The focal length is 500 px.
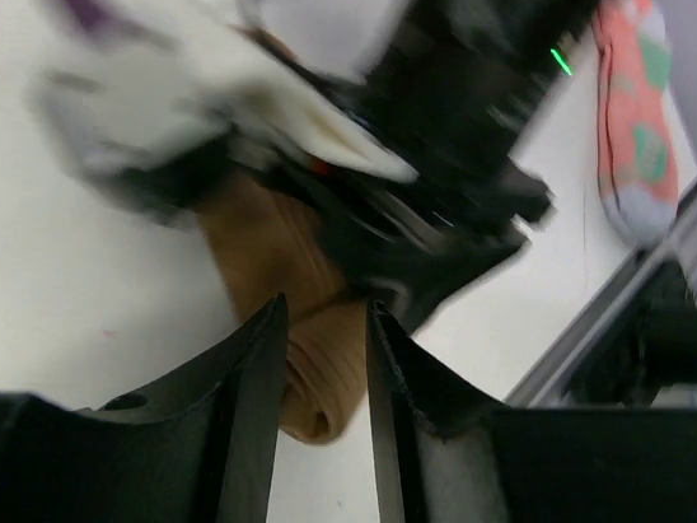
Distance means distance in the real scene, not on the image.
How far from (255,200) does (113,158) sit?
13.3 centimetres

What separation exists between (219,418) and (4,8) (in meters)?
0.203

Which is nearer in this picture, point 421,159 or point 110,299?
point 421,159

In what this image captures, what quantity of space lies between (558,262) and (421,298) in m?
0.205

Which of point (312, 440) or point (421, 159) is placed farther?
point (312, 440)

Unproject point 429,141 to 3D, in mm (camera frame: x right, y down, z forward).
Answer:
(23, -34, 142)

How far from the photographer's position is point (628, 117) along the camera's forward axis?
1.395 ft

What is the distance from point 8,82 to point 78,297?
0.086 meters

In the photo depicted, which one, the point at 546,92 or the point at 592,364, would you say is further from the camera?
the point at 592,364

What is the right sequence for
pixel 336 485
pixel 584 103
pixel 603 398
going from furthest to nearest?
1. pixel 584 103
2. pixel 603 398
3. pixel 336 485

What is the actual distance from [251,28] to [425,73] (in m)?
0.143

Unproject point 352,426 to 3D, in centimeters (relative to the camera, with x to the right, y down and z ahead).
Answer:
(0.2, 8.3, 25.0)

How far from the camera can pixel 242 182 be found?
0.220 metres

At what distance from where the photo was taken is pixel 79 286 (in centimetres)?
19.0

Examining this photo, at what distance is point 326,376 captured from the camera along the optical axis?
0.212 meters

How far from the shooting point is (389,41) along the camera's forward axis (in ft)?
0.474

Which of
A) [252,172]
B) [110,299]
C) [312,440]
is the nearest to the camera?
[252,172]

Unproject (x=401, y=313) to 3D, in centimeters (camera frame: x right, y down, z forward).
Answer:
(2.2, 2.1, 20.4)

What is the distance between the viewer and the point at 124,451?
0.046m

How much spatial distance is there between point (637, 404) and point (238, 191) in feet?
1.106

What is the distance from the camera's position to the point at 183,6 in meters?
0.099

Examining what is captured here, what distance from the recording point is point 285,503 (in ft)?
0.740

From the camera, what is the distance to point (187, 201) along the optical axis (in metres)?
0.109
